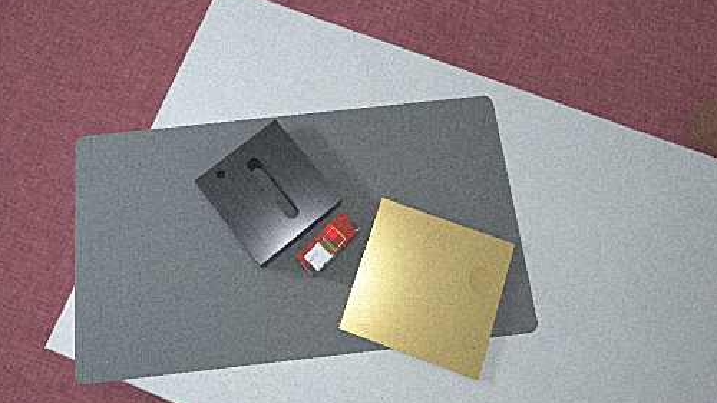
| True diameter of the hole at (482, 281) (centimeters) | 3.3 |
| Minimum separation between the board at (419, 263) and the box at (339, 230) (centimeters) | 1.5 |
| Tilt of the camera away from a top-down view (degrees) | 11 |
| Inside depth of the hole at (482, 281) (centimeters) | 0.8 |
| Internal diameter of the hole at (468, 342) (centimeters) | 1.8 |
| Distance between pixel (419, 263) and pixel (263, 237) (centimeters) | 19.6 |
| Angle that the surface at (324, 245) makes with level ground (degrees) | 0 |
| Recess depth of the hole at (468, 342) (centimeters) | 0.4 |
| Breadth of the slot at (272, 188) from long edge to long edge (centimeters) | 1.6 |
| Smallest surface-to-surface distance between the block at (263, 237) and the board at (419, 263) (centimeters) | 4.7 |
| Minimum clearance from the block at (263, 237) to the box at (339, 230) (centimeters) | 0.9 |
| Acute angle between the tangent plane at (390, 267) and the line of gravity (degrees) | 90 |
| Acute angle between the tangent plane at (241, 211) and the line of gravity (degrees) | 90 |
